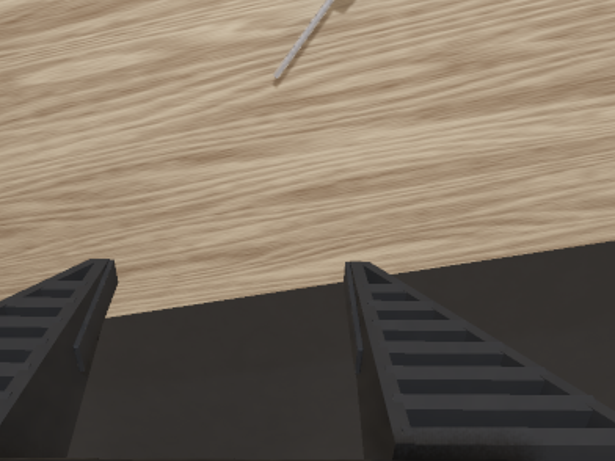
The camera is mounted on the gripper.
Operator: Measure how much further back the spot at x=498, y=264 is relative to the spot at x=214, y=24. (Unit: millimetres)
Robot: 916
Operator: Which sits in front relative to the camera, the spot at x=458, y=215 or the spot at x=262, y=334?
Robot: spot at x=458, y=215
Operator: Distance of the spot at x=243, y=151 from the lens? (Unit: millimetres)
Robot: 400
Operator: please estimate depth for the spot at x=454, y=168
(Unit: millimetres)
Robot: 408
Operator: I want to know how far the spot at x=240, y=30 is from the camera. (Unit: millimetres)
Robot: 348
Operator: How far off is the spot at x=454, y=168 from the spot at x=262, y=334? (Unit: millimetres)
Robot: 1058
